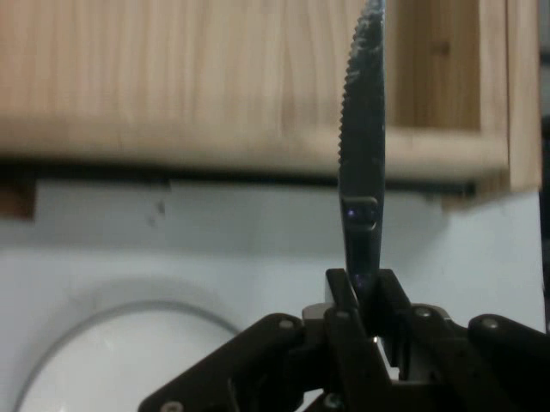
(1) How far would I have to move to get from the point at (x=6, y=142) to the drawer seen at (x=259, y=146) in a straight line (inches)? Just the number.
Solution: 5.1
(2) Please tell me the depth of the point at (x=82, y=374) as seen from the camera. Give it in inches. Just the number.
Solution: 13.4
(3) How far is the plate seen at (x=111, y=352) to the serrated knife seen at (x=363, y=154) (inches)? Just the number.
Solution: 9.9
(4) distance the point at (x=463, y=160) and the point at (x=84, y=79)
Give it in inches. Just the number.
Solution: 10.3
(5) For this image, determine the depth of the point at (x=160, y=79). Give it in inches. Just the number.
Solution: 14.6
